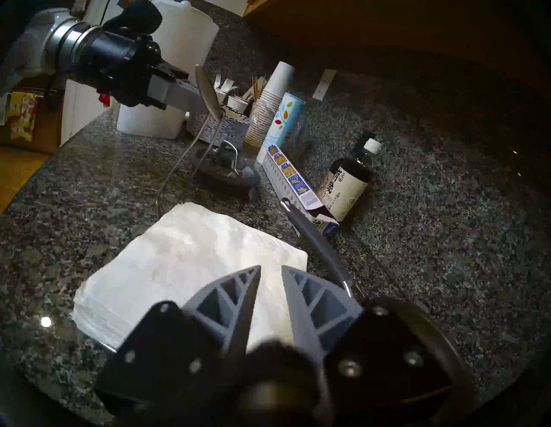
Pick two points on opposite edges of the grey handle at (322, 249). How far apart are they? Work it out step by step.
True size ≈ 15.9 cm
Edge pixels: (285, 197), (350, 289)
Size in pixels = sqrt((350 - 285)^2 + (289 - 197)^2) = 113 px
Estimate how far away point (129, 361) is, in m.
0.050
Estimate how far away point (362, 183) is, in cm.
40.1
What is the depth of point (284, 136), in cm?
59.7
